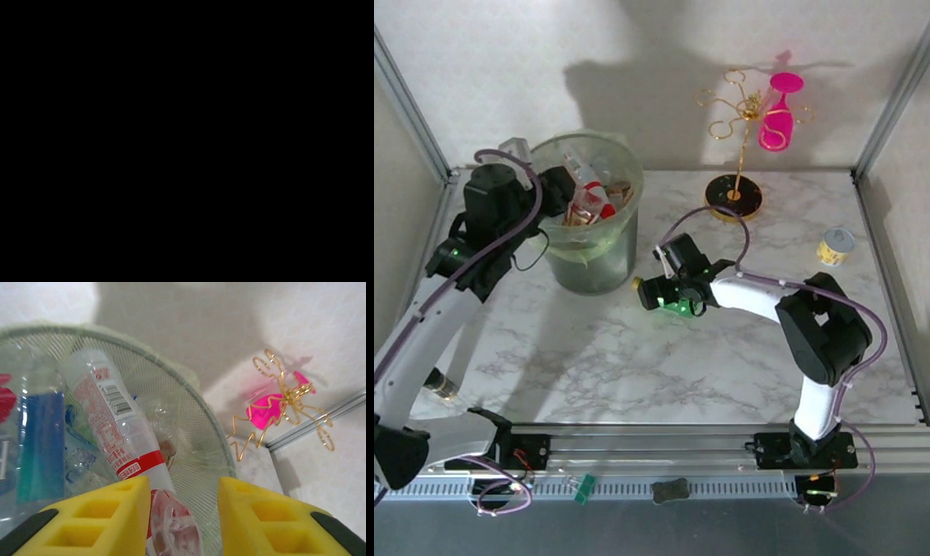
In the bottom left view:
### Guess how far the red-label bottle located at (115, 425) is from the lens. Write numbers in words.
twenty-one centimetres

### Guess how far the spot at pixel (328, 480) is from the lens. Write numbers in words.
seventy-four centimetres

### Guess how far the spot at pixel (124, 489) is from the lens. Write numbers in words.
eight centimetres

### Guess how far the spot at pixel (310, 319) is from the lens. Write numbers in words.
forty-seven centimetres

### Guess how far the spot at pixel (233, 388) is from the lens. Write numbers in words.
sixty-three centimetres

